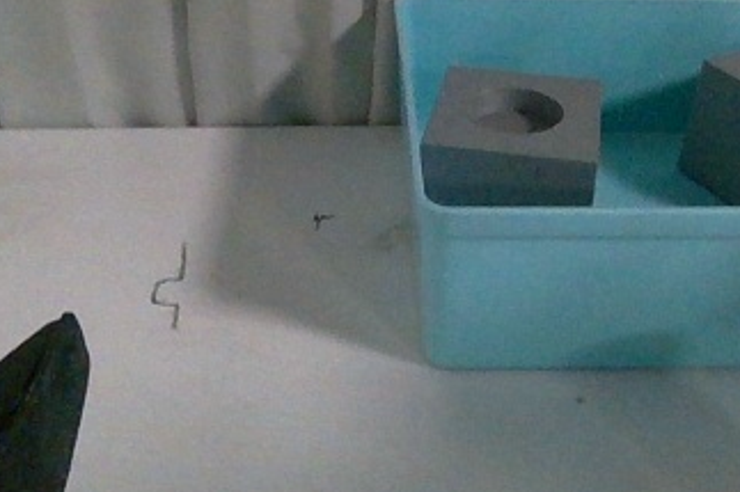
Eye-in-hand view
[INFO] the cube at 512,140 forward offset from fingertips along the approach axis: 32 centimetres.
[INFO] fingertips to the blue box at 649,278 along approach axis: 24 centimetres.
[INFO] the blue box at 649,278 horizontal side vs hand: Right.
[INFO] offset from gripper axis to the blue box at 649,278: Right 12 centimetres, down 19 centimetres.
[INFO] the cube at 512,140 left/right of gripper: Right.
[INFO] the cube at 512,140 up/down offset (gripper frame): Down 16 centimetres.
